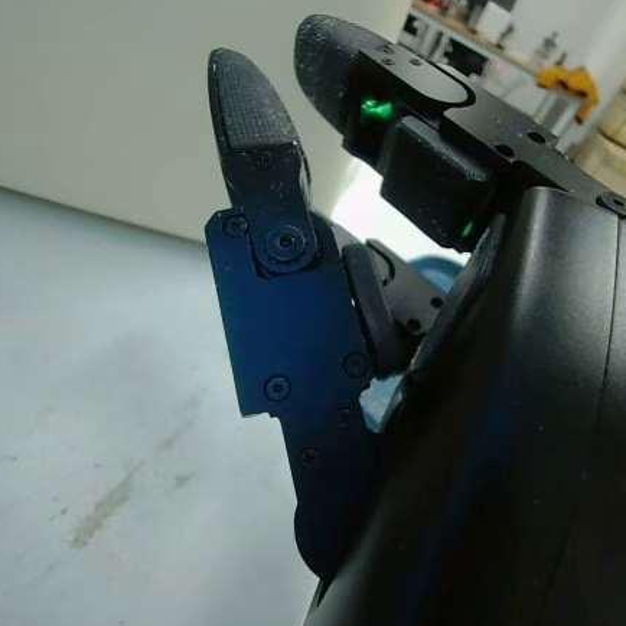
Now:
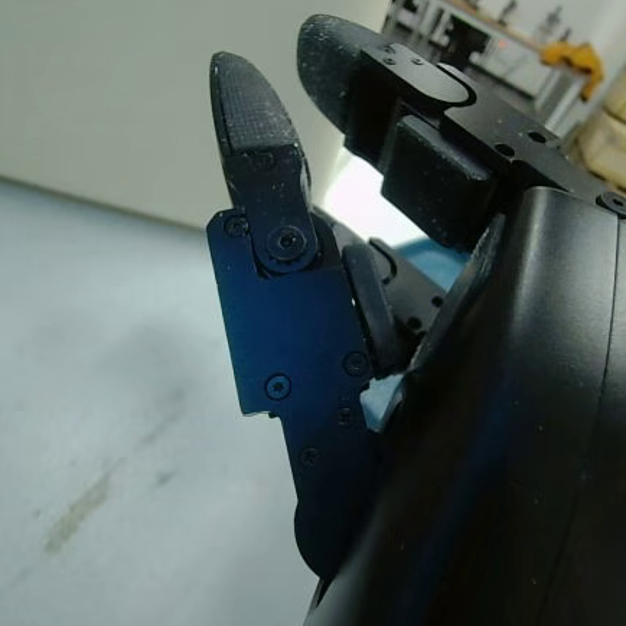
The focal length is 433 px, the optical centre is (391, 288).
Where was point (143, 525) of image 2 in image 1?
[162, 524]
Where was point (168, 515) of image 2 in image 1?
[185, 515]
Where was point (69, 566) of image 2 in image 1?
[95, 560]
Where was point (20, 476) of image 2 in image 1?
[48, 476]
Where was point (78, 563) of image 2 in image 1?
[103, 558]
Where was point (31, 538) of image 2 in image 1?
[58, 534]
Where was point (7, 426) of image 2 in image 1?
[36, 428]
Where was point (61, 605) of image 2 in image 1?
[87, 596]
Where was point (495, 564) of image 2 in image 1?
on the gripper
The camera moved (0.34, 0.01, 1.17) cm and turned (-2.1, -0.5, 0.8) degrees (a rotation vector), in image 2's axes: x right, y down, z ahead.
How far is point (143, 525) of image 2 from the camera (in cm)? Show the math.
Same point in image 1: (162, 524)
Lens distortion: small
Without the rotation = (162, 524) rotated by (2.1, 0.5, -0.8) degrees = (174, 506)
Parallax in x = 174 - 143 = 31 px
Pixels from centre = 174 - 391 = -217 px
Depth = (focal length * move right - pixels from centre * move ahead) / parallax = (433 * 0.34 - (-217) * 1.17) / 31 = (147.22 - (-253.89)) / 31 = 401.11 / 31 = 12.9 cm
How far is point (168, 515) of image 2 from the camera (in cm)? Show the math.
Same point in image 1: (185, 515)
Lens distortion: small
Without the rotation = (185, 515) rotated by (2.1, 0.5, -0.8) degrees = (196, 497)
Parallax in x = 196 - 168 = 28 px
Pixels from centre = 196 - 391 = -195 px
Depth = (focal length * move right - pixels from centre * move ahead) / parallax = (433 * 0.34 - (-195) * 1.17) / 28 = (147.22 - (-228.15)) / 28 = 375.37 / 28 = 13.4 cm
